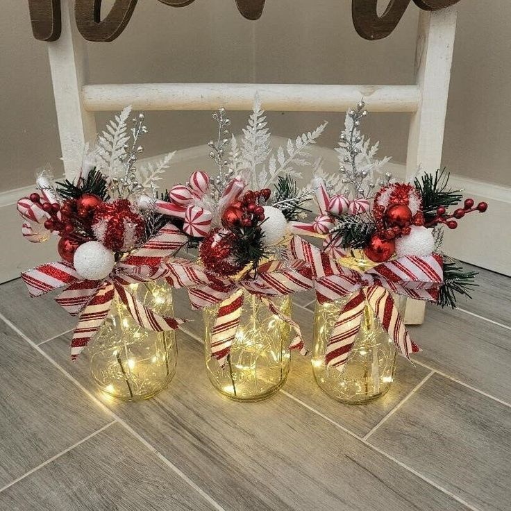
Longest side of the glass mason jar at [362, 357] — how long? A rough figure will do. Write numbers in words.
seven inches
What distance separates the glass mason jar at [362, 357] from the camera? A rough figure will do. Write numbers in words.
forty inches
For the glass mason jar at [362, 357], is its width over 9 inches? Answer yes or no.
no
Please estimate the real-world length of the red and white striped bow at [106, 289], taking its longest visible dimension. A rough figure will do. Write numbers in words.
seven inches
please estimate depth for the red berry sprig at [456, 214]
A rough figure will do. Write numbers in words.
thirty-four inches
